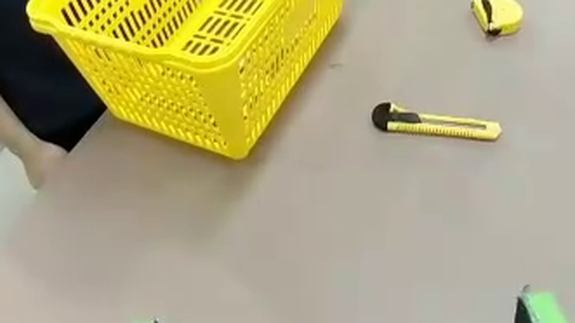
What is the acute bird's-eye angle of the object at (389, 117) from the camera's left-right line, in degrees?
~12°
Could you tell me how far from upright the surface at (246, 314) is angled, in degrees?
~90°
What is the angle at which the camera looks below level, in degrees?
~52°
